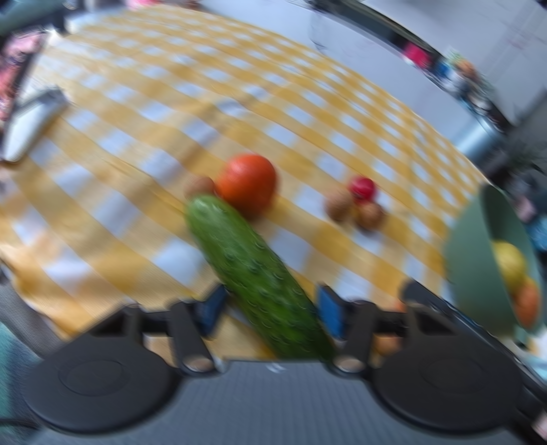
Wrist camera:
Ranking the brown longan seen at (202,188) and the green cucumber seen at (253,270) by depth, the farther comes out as the brown longan.
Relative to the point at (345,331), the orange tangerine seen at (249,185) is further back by 66 millimetres.
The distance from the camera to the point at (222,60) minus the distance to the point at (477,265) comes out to 126 millimetres.
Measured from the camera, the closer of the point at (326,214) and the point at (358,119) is the point at (326,214).
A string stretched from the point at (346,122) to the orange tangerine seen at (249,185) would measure 223 millimetres.
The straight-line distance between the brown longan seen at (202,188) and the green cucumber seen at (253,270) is 79 millimetres.
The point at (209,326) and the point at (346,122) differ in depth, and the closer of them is the point at (209,326).
